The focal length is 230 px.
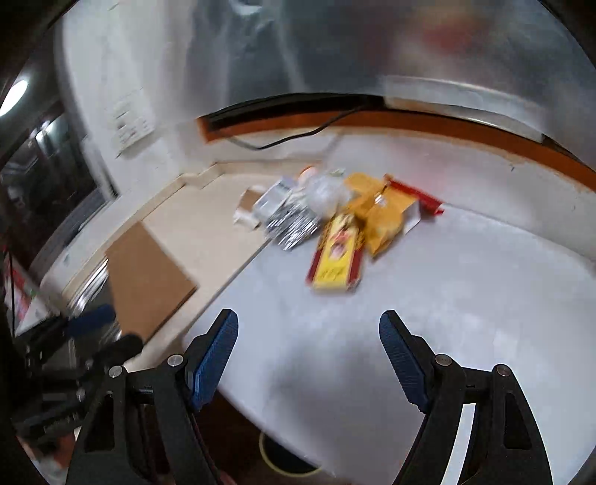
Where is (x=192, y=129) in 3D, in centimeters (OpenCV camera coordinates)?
(-33.2, -37.0, 53.8)

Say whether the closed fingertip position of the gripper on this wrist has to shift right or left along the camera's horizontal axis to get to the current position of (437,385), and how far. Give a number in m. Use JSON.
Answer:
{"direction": "right", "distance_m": 0.044}

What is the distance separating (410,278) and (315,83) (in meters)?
0.306

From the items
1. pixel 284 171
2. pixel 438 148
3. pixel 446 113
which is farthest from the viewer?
pixel 284 171

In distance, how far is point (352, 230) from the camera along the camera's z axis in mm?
279

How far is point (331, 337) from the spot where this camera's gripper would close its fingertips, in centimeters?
11.7

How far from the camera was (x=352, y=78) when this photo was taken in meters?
0.241

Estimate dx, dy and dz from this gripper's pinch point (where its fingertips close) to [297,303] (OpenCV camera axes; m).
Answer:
(-0.011, 0.021, 0.143)

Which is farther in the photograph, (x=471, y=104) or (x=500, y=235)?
(x=500, y=235)

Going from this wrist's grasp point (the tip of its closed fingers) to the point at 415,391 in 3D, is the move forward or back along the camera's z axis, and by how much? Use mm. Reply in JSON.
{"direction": "back", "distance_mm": 64}

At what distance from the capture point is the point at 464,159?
25.6cm

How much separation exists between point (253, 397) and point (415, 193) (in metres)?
0.313

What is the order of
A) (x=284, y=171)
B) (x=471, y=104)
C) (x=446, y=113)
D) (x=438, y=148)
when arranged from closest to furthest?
(x=471, y=104), (x=446, y=113), (x=438, y=148), (x=284, y=171)

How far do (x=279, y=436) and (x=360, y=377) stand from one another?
0.324 feet

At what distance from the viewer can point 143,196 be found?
61.1cm

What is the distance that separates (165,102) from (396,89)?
21.15 inches

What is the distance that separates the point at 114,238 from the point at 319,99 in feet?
2.388

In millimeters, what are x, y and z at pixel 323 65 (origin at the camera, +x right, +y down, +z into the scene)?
(25, -271, 243)

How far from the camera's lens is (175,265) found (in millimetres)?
379

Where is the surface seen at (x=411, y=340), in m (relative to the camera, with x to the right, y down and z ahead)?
(0.044, 0.035, 0.083)

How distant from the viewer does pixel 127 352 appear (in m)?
0.108

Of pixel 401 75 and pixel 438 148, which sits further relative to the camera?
pixel 438 148

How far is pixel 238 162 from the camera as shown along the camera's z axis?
58.3cm

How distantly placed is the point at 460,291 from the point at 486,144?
0.207 metres

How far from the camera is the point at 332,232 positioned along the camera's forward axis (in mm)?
286

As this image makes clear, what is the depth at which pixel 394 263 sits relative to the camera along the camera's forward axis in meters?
0.276
